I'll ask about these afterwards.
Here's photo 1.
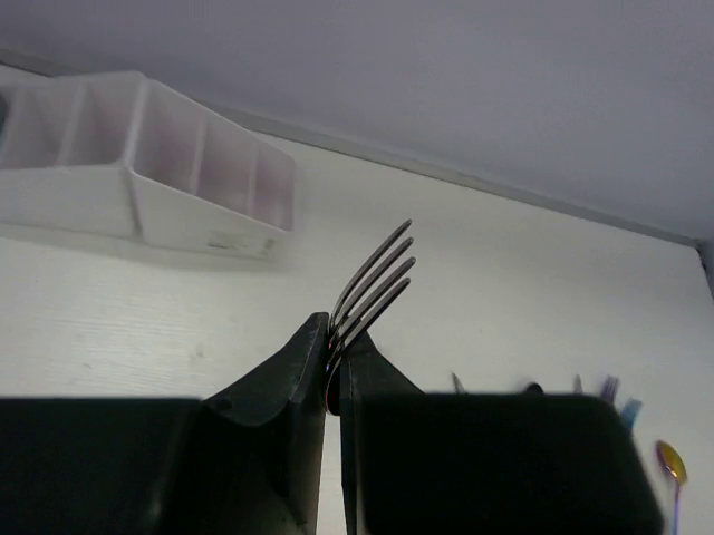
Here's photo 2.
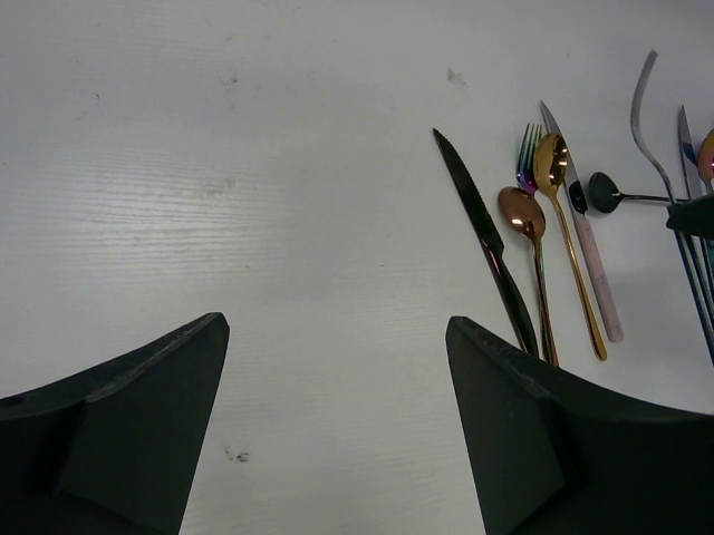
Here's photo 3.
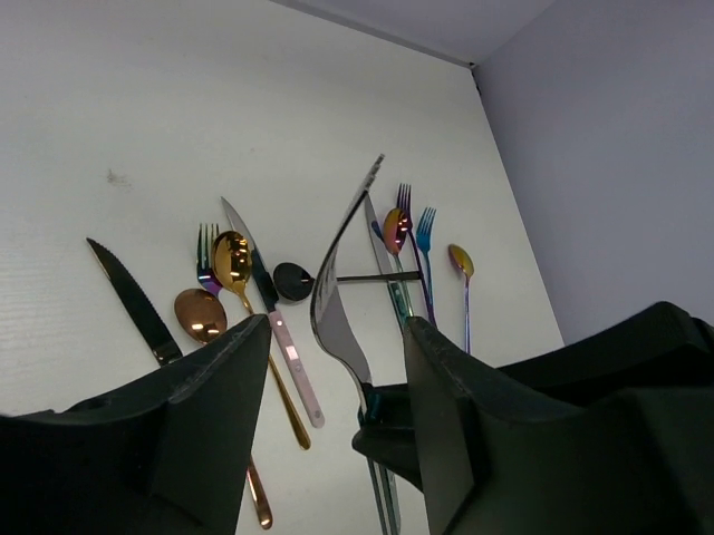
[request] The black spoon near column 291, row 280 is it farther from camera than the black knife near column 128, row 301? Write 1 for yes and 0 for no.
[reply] 1
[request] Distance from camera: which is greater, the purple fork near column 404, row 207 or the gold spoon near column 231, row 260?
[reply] The purple fork.
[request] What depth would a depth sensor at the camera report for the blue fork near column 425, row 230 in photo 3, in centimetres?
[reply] Roughly 57.3 cm.
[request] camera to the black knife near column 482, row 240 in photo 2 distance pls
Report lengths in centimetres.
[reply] Roughly 36.7 cm.
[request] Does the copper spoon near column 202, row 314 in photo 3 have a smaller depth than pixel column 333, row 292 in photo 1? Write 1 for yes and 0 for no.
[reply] 1
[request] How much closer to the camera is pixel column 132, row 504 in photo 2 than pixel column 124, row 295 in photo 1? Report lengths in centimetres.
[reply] 33.5 cm.
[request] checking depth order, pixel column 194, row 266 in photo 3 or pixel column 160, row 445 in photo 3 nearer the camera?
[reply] Pixel column 160, row 445 in photo 3.
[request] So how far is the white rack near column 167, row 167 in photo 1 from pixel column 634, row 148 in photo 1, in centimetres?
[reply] Roughly 59.6 cm.
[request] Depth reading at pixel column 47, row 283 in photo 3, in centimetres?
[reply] Roughly 31.3 cm.
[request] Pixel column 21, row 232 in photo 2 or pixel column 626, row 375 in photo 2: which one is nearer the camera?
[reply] Pixel column 21, row 232 in photo 2.
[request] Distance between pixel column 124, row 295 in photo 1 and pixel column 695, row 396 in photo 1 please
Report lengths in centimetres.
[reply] Roughly 77.8 cm.
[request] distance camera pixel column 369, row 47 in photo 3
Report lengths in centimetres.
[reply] Roughly 63.2 cm.
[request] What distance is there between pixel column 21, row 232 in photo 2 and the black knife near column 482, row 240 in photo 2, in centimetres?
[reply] Roughly 33.3 cm.
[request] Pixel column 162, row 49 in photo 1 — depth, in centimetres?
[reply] Roughly 47.8 cm.
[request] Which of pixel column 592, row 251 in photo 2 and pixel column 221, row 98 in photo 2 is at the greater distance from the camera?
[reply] Pixel column 592, row 251 in photo 2.
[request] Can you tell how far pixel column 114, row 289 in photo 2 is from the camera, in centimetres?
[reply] Roughly 28.4 cm.
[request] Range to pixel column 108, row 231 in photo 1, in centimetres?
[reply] Roughly 42.0 cm.
